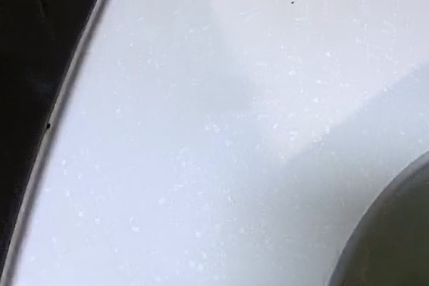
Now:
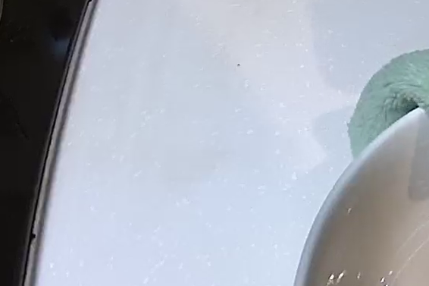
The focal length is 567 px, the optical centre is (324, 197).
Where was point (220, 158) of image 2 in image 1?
[260, 93]
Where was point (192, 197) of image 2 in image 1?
[225, 125]
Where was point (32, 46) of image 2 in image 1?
out of view
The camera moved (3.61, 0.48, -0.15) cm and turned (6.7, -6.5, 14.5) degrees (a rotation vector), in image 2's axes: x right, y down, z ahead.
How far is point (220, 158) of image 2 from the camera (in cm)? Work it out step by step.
Match in image 1: (260, 93)
Lens distortion: small
Corrected for the turn = (260, 93) rotated by (-6.7, 6.5, -14.5) degrees = (309, 171)
Disparity in x = 309 - 220 = 89 px
Pixels from centre = 309 - 324 = -15 px
Depth = (focal length * move right - pixels from centre * move ahead) / disparity = (567 * 3.61 - (-15) * (-0.15)) / 89 = (2046.87 - 2.25) / 89 = 2044.62 / 89 = 23.0 cm
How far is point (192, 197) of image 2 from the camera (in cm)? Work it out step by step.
Match in image 1: (225, 125)
Lens distortion: small
Corrected for the turn = (225, 125) rotated by (-6.7, 6.5, -14.5) degrees = (284, 210)
Disparity in x = 284 - 192 = 92 px
Pixels from centre = 284 - 324 = -40 px
Depth = (focal length * move right - pixels from centre * move ahead) / disparity = (567 * 3.61 - (-40) * (-0.15)) / 92 = (2046.87 - 6) / 92 = 2040.87 / 92 = 22.2 cm
